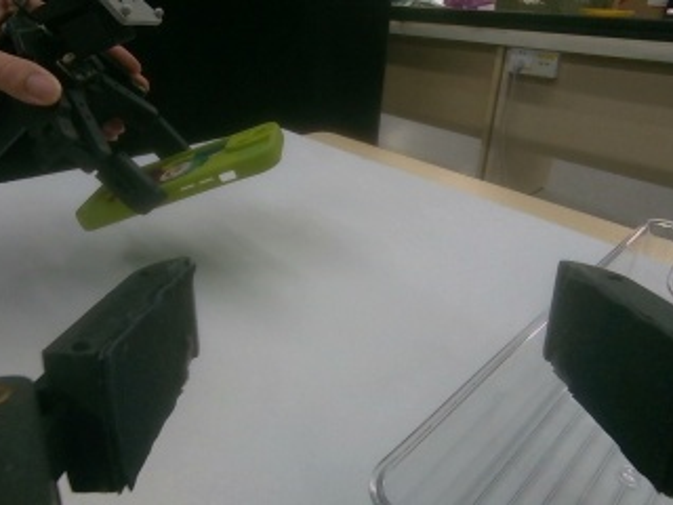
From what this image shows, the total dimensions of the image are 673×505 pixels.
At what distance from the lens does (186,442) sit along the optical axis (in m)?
0.222

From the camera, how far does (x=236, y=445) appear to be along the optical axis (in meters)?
0.222

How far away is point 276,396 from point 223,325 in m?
0.072

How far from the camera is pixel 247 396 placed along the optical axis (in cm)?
24.9

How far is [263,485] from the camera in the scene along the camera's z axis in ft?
0.671

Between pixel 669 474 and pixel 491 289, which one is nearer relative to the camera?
pixel 669 474

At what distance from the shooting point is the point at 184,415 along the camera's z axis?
0.237 metres

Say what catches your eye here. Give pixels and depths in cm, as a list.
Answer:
- case (202, 171): 30.3 cm

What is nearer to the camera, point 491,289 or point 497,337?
point 497,337

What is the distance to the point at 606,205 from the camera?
1.605 m

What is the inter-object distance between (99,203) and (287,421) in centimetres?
20.1

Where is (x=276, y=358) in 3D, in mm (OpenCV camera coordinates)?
(-36, 64, 274)

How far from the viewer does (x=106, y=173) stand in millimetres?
279

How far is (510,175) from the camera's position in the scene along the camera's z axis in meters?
1.836

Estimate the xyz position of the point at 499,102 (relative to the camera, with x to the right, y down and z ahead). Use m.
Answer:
(0.614, -0.566, 1.726)

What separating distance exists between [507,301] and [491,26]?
3.563 feet

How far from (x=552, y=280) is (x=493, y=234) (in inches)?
3.08
